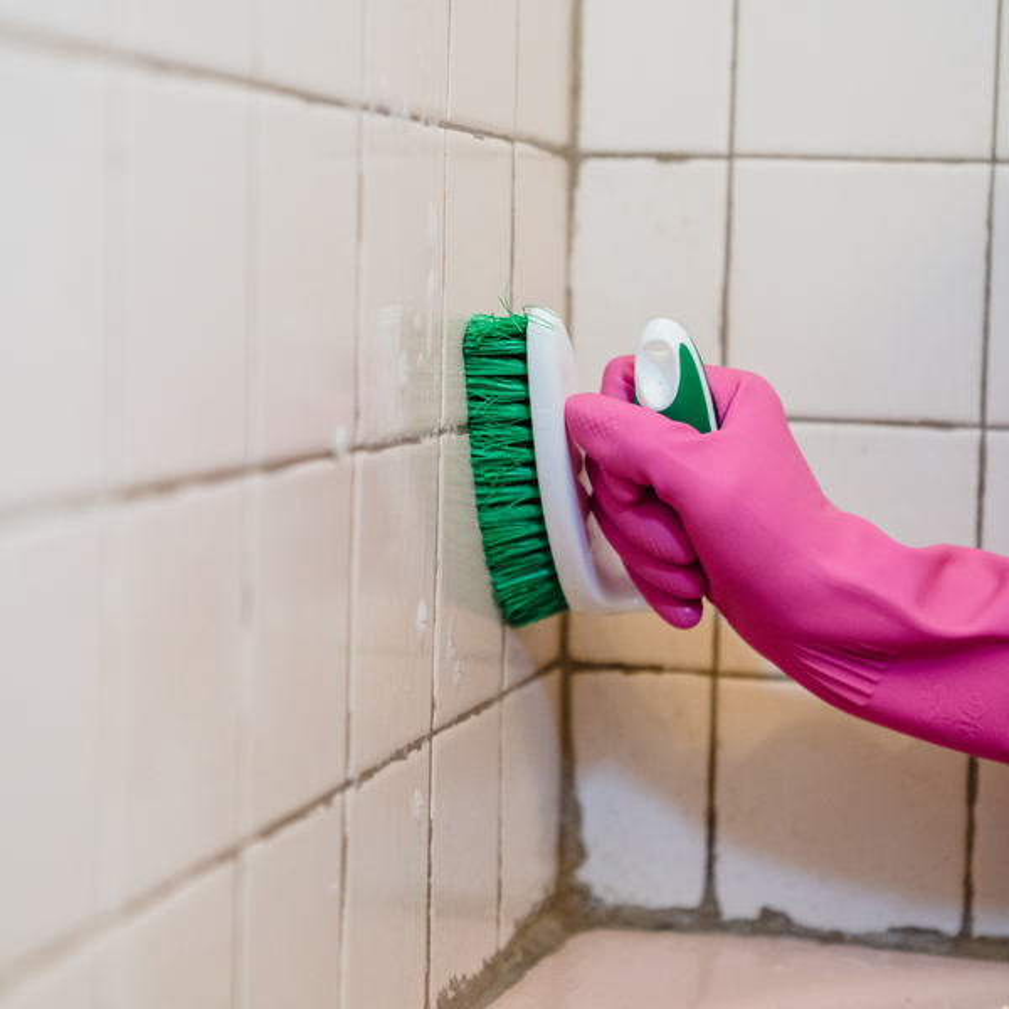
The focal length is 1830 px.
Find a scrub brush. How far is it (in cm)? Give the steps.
Position in the image: (550, 466)
Opposite edges: (533, 621), (560, 322)
Size in pixels = √((560 - 533)² + (621 - 322)²) = 300 px
Real size ≈ 11.9 cm
Distance from the camera = focal length · real size / size in pixels = 1830 · 11.9 / 300 = 72.6 cm
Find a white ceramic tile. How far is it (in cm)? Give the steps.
Position in the image: (174, 685)
Opposite edges: (160, 880), (187, 493)
Size in pixels = √((187 - 160)² + (880 - 493)²) = 388 px
Real size ≈ 11.3 cm
Distance from the camera = focal length · real size / size in pixels = 1830 · 11.3 / 388 = 53.3 cm
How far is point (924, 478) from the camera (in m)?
0.832
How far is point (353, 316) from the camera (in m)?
0.614
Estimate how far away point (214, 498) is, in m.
0.546
